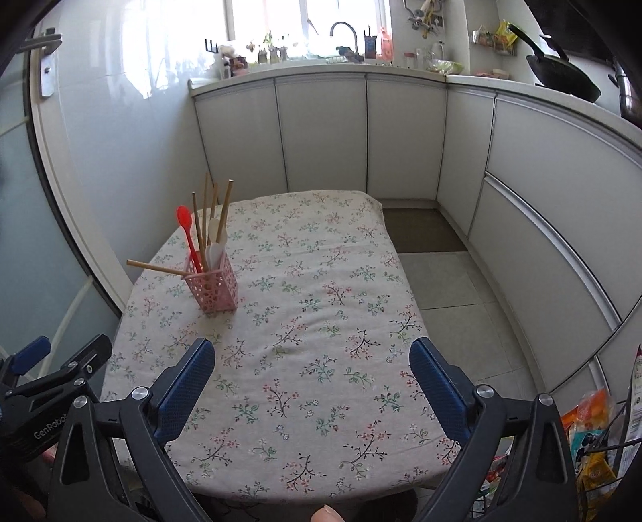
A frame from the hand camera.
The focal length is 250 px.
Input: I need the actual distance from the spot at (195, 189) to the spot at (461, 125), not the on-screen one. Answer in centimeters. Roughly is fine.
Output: 125 centimeters
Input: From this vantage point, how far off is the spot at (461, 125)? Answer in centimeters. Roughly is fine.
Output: 80 centimeters
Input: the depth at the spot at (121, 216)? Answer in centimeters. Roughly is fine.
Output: 56 centimeters
